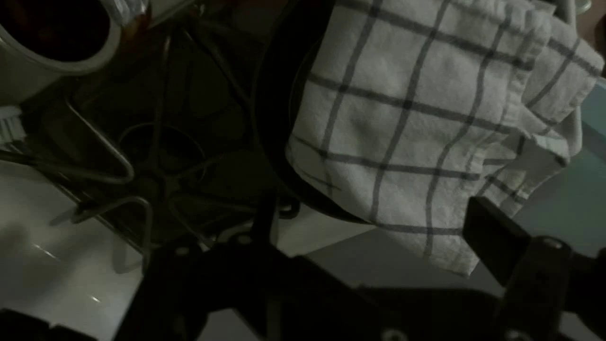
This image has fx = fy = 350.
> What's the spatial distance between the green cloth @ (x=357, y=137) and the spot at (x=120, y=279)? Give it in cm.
Not in frame.
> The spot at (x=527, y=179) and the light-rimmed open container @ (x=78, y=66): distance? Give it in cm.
30.8
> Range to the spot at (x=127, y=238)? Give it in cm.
42.0
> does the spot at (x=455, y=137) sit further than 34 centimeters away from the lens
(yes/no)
No.
